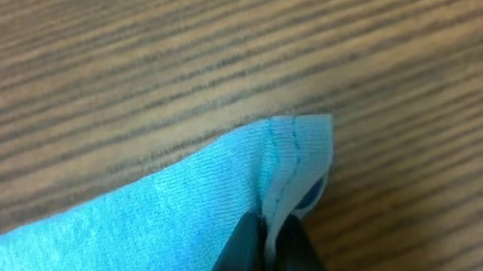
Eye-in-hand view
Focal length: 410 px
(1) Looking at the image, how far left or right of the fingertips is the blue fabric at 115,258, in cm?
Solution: left 4
